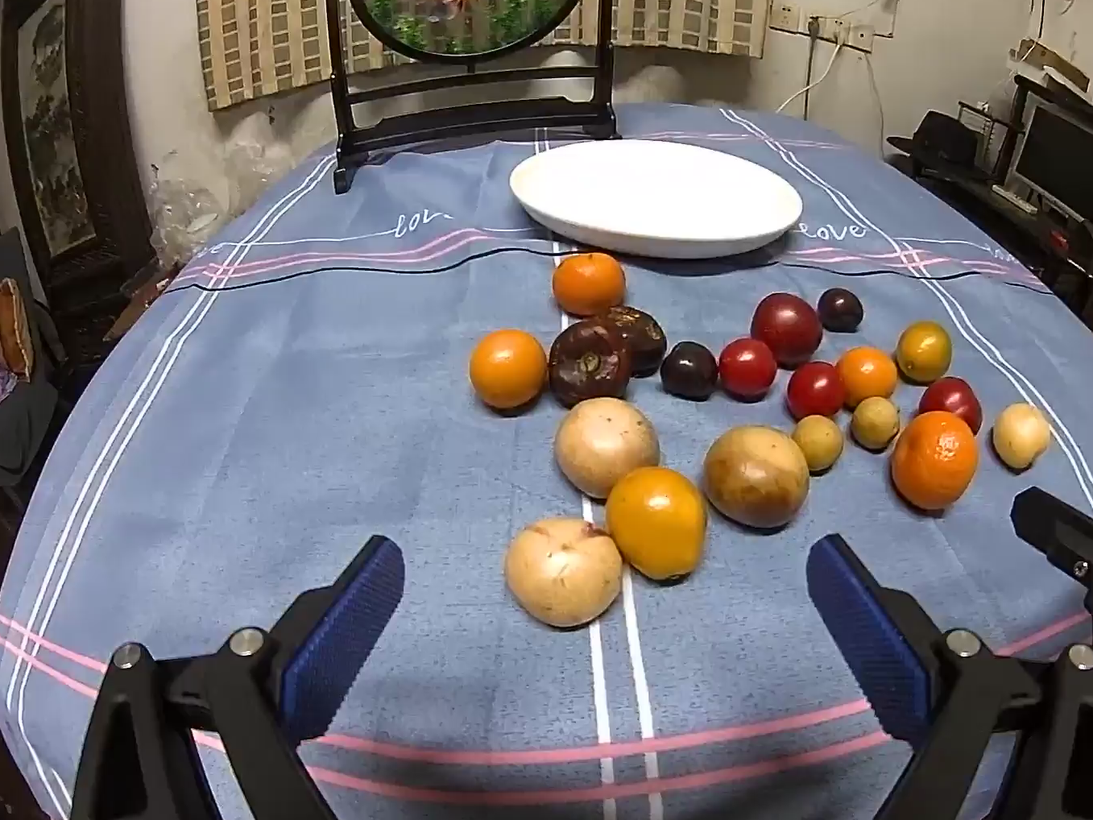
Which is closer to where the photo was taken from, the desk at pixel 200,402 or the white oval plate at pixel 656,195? desk
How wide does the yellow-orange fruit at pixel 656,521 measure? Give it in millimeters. 36
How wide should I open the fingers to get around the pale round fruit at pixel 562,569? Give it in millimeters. 41
